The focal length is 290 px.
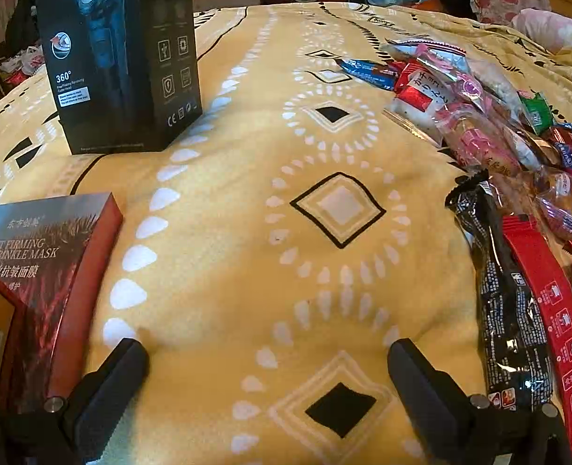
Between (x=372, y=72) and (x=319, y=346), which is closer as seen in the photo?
(x=319, y=346)

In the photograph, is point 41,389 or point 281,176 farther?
point 281,176

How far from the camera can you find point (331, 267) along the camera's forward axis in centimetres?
11.6

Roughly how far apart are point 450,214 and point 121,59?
8.47 inches

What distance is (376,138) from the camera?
0.19m

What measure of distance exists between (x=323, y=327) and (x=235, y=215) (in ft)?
0.22

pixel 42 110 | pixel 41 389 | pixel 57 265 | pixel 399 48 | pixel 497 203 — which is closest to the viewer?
pixel 41 389

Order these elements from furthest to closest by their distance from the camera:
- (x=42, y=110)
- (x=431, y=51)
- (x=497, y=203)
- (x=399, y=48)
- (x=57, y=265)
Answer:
(x=42, y=110), (x=399, y=48), (x=431, y=51), (x=497, y=203), (x=57, y=265)

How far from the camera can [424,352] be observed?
3.59 inches

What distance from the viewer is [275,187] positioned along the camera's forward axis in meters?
0.15

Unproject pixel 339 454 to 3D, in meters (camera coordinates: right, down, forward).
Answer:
(0.018, 0.069, 0.070)

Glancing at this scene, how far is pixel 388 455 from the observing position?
6.9 centimetres

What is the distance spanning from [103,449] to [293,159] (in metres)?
0.16

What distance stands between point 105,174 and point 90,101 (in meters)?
0.06

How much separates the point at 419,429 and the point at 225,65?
0.36 m

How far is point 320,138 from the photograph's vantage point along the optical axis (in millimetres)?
180

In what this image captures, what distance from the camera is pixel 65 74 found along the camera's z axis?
13.8cm

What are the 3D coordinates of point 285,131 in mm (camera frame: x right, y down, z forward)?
(0, -67, 183)

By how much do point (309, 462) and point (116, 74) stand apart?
8.76 inches

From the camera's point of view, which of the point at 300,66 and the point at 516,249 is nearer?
the point at 516,249

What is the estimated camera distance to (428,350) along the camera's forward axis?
0.301 feet

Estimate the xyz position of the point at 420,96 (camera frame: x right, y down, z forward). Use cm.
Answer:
(11.2, -11.4, 20.2)

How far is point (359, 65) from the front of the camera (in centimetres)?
26.9
